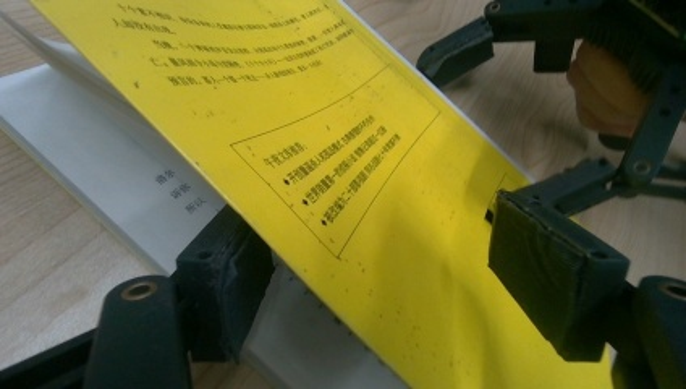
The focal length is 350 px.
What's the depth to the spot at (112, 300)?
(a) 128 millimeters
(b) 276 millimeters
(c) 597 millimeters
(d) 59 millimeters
d
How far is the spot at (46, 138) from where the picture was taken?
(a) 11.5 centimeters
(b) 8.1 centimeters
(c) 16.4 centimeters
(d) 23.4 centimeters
a
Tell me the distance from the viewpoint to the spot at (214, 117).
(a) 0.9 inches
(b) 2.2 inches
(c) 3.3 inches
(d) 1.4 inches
c
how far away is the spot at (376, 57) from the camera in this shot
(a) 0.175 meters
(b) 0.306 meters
a
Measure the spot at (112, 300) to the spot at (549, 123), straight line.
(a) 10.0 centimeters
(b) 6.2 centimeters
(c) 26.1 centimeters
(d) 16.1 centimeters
c
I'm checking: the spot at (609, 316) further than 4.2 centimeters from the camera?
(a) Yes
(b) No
a
